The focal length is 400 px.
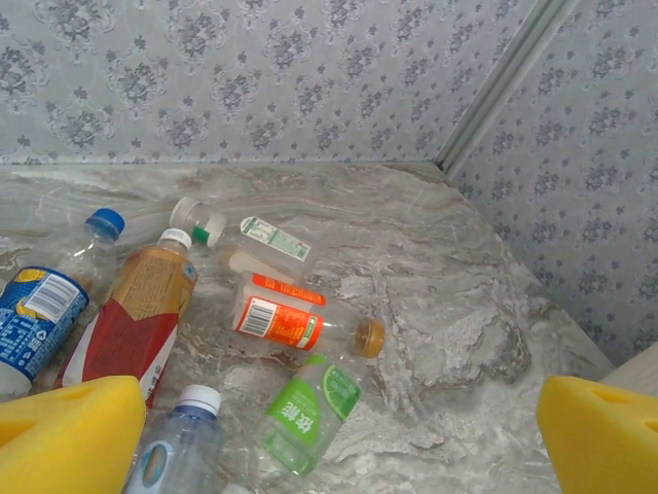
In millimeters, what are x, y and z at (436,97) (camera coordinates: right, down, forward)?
(182, -266, 713)

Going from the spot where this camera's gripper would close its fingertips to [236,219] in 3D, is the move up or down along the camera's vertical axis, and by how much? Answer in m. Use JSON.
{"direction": "up", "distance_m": 0.070}

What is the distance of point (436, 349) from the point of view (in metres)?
0.486

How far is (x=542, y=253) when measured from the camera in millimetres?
733

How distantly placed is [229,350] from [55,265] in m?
0.184

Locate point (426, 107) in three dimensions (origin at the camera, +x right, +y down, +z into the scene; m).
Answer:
(0.165, -0.251, 0.721)

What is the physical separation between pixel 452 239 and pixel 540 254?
0.664 feet

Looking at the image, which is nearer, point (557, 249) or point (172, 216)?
point (172, 216)

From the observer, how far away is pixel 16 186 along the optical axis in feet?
1.383

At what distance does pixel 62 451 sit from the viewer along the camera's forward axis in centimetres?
6.8

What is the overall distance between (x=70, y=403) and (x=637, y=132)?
746 millimetres

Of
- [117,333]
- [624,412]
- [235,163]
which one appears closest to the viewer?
[624,412]

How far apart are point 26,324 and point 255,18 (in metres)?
0.390

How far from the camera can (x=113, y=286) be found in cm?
33.0

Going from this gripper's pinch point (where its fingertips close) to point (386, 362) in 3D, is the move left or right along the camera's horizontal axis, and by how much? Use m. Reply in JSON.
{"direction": "right", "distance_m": 0.056}

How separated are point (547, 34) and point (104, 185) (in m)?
0.716

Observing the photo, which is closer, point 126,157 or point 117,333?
point 117,333

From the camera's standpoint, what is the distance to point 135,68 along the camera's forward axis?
44.4 centimetres

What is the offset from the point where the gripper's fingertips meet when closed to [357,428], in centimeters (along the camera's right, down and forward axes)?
(2.1, 13.7, 28.9)

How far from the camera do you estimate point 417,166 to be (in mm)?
784

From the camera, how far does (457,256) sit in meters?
0.628

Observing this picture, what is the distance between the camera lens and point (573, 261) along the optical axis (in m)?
0.690

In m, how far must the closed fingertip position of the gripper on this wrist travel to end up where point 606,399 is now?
0.054

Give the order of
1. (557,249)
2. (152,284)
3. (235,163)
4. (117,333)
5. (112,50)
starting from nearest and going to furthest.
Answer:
(117,333), (152,284), (112,50), (235,163), (557,249)

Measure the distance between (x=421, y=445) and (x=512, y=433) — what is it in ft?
0.402

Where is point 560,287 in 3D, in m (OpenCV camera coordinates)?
(0.403, 0.071, 0.712)

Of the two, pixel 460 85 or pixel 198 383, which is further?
pixel 460 85
